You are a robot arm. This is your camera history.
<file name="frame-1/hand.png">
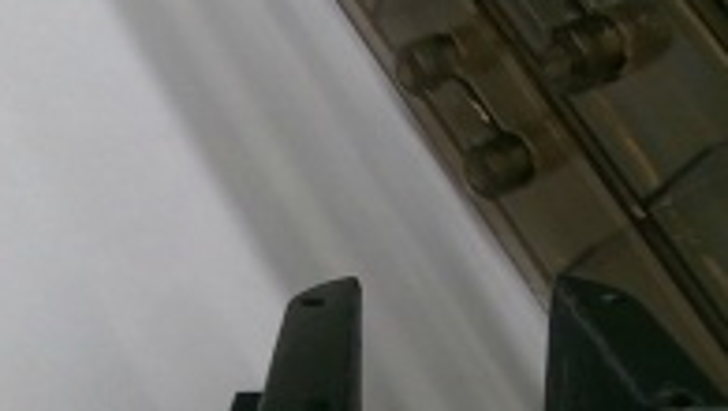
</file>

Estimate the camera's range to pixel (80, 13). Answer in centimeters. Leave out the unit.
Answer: 16.9
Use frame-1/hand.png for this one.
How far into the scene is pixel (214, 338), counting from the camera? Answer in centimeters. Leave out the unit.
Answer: 14.5
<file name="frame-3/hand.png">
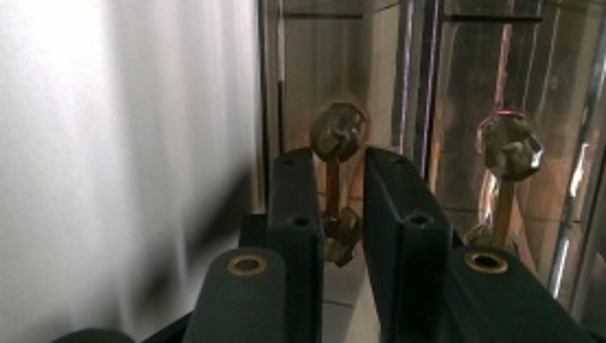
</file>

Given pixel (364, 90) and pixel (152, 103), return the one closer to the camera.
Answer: pixel (152, 103)
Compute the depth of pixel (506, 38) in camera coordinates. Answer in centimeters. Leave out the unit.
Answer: 9.1
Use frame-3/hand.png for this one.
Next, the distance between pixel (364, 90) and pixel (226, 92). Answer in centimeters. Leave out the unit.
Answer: 2.6
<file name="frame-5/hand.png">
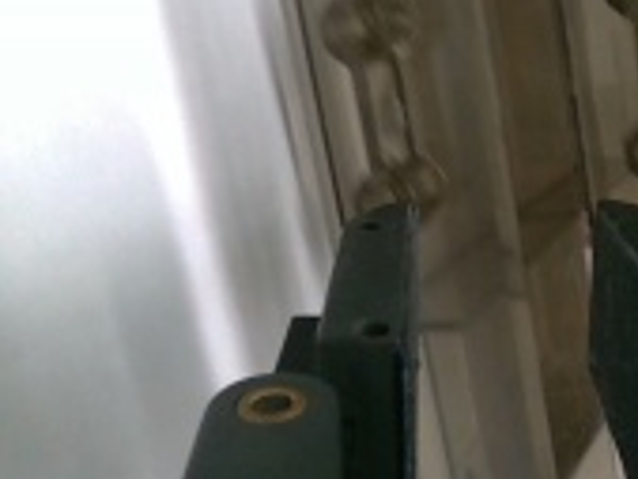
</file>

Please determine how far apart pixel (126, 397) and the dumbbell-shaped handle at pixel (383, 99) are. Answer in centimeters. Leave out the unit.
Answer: 5.2
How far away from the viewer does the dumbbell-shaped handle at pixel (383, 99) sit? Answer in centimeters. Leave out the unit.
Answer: 11.5
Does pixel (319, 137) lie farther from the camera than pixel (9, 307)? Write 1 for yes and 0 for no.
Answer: 1
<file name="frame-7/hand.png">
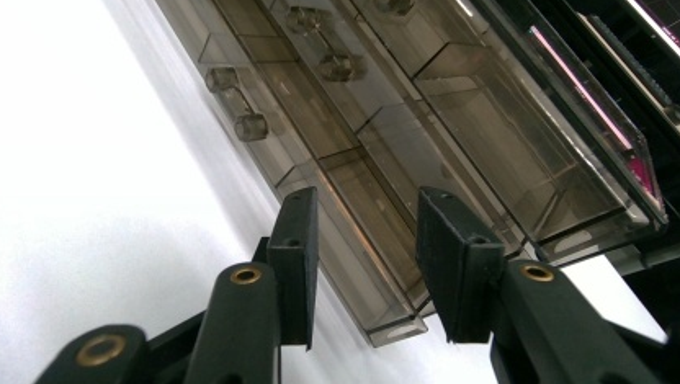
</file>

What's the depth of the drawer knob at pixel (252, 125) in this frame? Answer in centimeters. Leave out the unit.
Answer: 14.3
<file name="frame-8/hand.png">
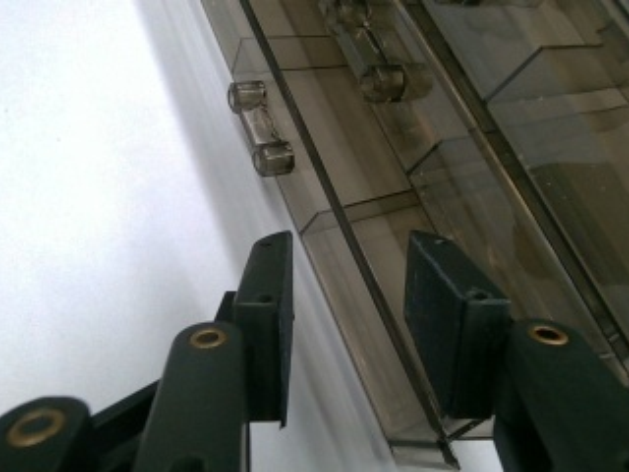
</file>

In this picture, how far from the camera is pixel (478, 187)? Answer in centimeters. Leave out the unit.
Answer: 11.1
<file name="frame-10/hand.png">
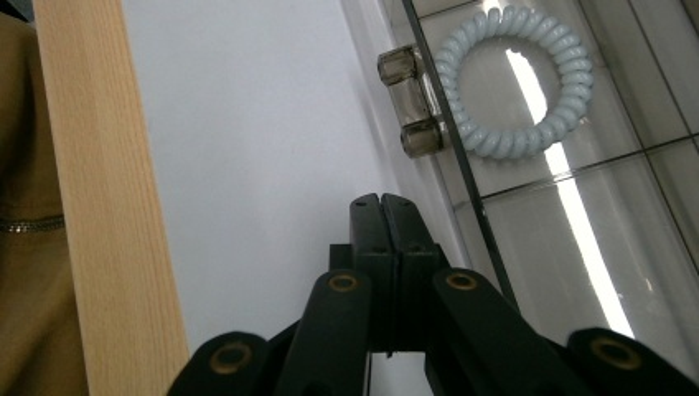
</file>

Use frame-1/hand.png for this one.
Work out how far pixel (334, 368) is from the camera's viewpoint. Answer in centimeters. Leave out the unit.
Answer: 8.0
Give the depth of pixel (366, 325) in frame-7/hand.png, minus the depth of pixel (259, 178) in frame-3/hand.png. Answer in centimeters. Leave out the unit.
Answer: 4.3
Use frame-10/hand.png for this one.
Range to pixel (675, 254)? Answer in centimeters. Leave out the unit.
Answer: 11.5
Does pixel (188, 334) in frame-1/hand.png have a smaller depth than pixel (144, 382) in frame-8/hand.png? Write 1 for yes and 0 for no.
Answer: 0
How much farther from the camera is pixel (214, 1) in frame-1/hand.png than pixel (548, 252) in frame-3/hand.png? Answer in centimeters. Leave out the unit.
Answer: 8.2
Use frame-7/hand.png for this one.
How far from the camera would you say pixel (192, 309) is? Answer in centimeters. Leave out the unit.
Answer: 11.7
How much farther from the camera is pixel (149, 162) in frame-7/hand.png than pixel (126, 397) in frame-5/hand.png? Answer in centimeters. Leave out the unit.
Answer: 2.8
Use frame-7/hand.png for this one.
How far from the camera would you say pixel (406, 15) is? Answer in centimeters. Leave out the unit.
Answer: 12.4
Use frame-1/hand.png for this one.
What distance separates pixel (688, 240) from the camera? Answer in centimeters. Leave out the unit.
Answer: 13.1
